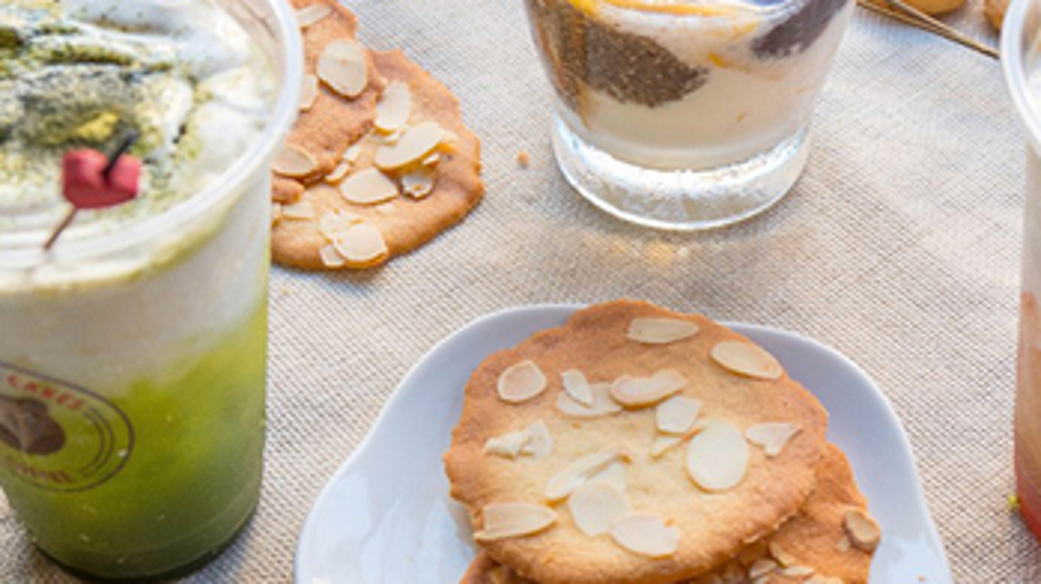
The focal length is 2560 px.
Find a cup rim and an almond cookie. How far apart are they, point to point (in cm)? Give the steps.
Cup rim: pixel (85, 245), depth ≈ 44.7 cm
Almond cookie: pixel (630, 448), depth ≈ 52.7 cm
Offset across the image ≈ 10.6 cm
Depth offset = 52.7 - 44.7 = 8.0 cm
Distance = sqrt(offset across the image^2 + depth offset^2) = sqrt(10.6^2 + 8.0^2) = 13.3 cm
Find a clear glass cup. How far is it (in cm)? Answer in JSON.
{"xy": [111, 290], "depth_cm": 46.1}
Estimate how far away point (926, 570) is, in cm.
51.7
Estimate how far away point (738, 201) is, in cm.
60.7
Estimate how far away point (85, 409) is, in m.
0.48
